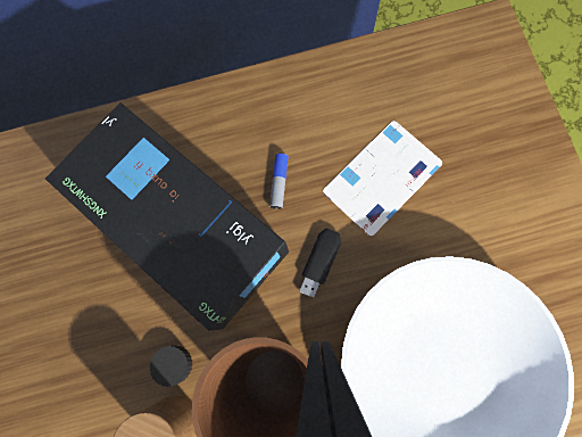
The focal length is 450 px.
1. Is the box located at (168, 217) on the gripper's right or left side? Reply in plain English.
For alignment with the box located at (168, 217), the direction of travel is left.
2. Is the cup located at (250, 390) on the gripper's right or left side? Reply in plain English.
For alignment with the cup located at (250, 390), the direction of travel is left.
3. Is the cap located at (171, 365) on the gripper's right or left side? Reply in plain English.
For alignment with the cap located at (171, 365), the direction of travel is left.
4. Is the bowl located at (457, 355) on the gripper's right or left side? Reply in plain English.
For alignment with the bowl located at (457, 355), the direction of travel is right.
5. Is the card located at (382, 178) on the gripper's right or left side? Reply in plain English.
For alignment with the card located at (382, 178), the direction of travel is right.
6. Is the battery located at (279, 181) on the gripper's right or left side? Reply in plain English.
For alignment with the battery located at (279, 181), the direction of travel is left.
7. Along the gripper's pointing direction, would the cylinder located at (160, 420) lie beyond a 0.07 metres advance? Reply YES or NO.
YES
8. Across and up/down, how far is the cylinder located at (160, 420) from where the TCP is pointing? Reply in plain English.
Lining up the fingers on the cylinder located at (160, 420) means moving them 0.091 metres to the left and 0.088 metres down.
